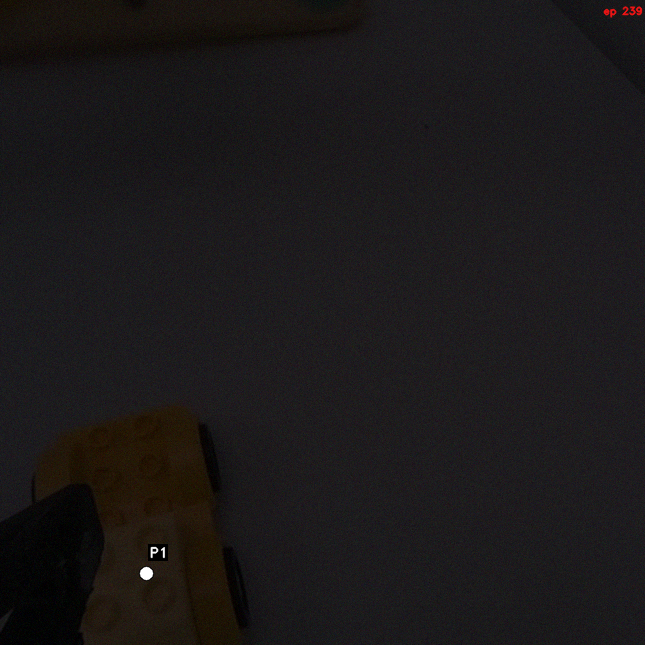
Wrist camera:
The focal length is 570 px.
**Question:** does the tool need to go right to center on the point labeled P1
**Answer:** no

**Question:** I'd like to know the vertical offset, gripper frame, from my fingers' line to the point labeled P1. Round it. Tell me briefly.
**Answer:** Just 0.07 m down.

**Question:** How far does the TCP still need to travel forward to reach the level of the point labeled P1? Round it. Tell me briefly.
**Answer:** 0.05 m ahead.

